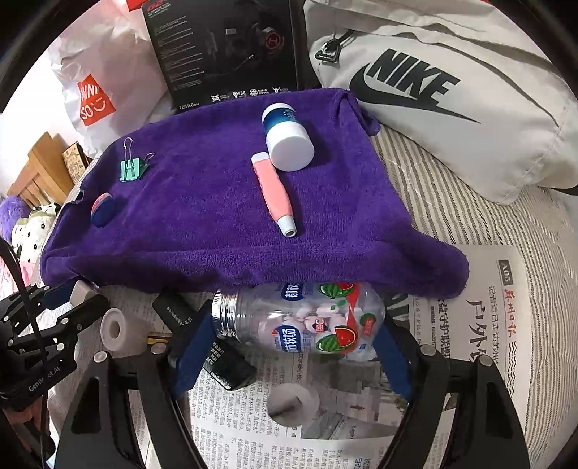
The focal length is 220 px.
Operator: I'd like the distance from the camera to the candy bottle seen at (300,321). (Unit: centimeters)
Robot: 9.1
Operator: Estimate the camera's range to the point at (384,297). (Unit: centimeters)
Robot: 12.4
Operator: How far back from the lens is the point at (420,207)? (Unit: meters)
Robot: 0.159
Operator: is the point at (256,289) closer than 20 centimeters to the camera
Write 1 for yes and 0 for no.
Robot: 1
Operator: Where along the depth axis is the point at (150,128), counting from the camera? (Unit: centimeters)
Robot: 22.3
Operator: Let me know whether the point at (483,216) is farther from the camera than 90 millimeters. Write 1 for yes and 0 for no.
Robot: 1
